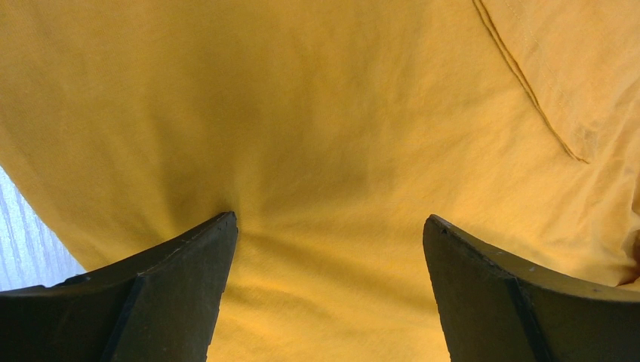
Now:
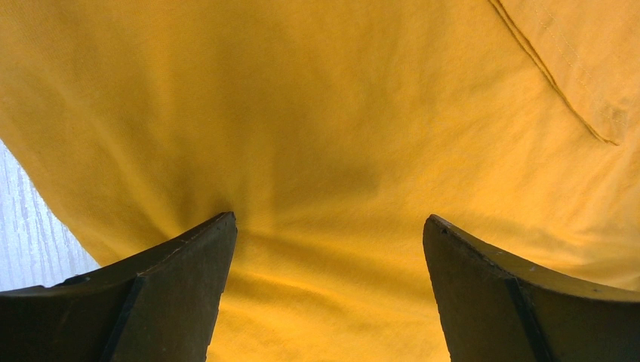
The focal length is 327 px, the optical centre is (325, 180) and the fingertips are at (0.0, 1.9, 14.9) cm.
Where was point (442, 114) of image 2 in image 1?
[437, 126]
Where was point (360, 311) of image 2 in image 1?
[348, 317]
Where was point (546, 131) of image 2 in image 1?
[527, 147]
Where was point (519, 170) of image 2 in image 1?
[502, 183]
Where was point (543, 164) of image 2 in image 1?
[524, 178]
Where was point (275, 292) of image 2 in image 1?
[266, 297]
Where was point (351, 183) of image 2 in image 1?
[350, 188]
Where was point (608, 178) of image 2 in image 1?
[579, 194]
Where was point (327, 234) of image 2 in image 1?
[323, 237]
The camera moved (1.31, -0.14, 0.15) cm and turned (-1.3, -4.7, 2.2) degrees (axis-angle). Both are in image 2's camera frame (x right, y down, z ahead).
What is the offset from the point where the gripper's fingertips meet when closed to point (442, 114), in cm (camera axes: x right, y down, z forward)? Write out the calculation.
Match in image 1: (437, 126)
Lens distortion: small
Without the rotation = (437, 126) rotated by (1.3, 4.7, -2.2) degrees = (466, 112)
Disparity in x = 466 - 442 = 24 px
Pixels from centre = 466 - 325 = 141 px
Depth = (focal length * move right - pixels from centre * move ahead) / disparity = (327 * 1.31 - 141 * 0.15) / 24 = (428.37 - 21.15) / 24 = 407.22 / 24 = 17.0 cm
Right of the camera = (x - centre x) * depth / focal length = (442 - 325) * 17.0 / 327 = 6.1 cm
Down from the camera = (y - centre y) * depth / focal length = (114 - 180) * 17.0 / 327 = -3.4 cm
From the fingertips = (right, down, depth) - fingertips = (6.1, -3.4, 17.0) - (0.0, 1.9, 14.9) = (6.1, -5.3, 2.1) cm
Between the fingers? no
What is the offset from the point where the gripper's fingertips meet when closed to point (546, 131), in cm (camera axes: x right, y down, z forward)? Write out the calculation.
Match in image 1: (527, 147)
Lens distortion: small
Without the rotation = (527, 147) rotated by (1.3, 4.7, -2.2) degrees = (565, 129)
Disparity in x = 565 - 546 = 19 px
Pixels from centre = 565 - 325 = 240 px
Depth = (focal length * move right - pixels from centre * move ahead) / disparity = (327 * 1.31 - 240 * 0.15) / 19 = (428.37 - 36) / 19 = 392.37 / 19 = 20.7 cm
Right of the camera ~ 14.2 cm
Down from the camera ~ -3.2 cm
From the fingertips = (right, down, depth) - fingertips = (14.2, -3.2, 20.7) - (0.0, 1.9, 14.9) = (14.2, -5.1, 5.8) cm
Between the fingers? no
